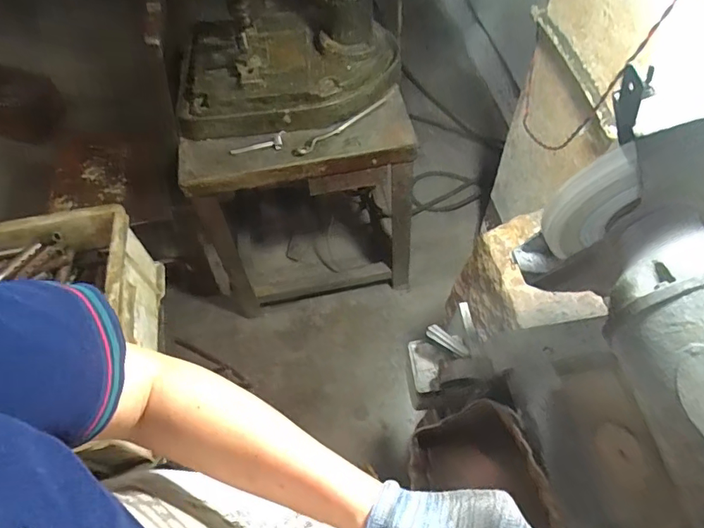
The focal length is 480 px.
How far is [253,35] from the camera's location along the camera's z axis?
116.0 centimetres

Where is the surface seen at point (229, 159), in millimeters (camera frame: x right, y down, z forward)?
(-275, -235, 1091)

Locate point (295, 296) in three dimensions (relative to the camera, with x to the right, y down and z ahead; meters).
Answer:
(-0.178, 0.102, 1.526)

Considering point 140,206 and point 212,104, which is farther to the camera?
point 140,206

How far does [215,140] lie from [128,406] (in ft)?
2.80

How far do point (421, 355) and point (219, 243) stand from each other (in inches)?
39.09

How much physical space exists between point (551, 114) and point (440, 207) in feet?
2.49

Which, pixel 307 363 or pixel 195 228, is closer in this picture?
pixel 195 228

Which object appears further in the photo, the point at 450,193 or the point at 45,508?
the point at 450,193

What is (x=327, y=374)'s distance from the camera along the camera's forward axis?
4.957 ft

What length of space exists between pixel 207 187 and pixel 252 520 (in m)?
0.74

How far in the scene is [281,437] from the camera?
1.113 feet

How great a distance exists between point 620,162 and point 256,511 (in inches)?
17.86

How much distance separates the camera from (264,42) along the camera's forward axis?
119.4cm

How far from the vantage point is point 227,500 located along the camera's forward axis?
0.44m

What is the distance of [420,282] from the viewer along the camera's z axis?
5.380 feet

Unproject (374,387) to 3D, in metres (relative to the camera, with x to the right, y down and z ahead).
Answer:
(0.066, 0.371, 1.456)

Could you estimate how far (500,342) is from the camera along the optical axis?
649 millimetres

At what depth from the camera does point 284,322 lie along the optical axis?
5.163ft

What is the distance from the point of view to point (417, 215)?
1789 millimetres

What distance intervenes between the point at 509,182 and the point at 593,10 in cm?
48.7

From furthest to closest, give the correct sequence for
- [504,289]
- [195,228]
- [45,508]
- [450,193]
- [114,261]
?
[450,193]
[195,228]
[504,289]
[114,261]
[45,508]

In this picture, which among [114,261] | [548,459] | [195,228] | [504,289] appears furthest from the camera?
[195,228]
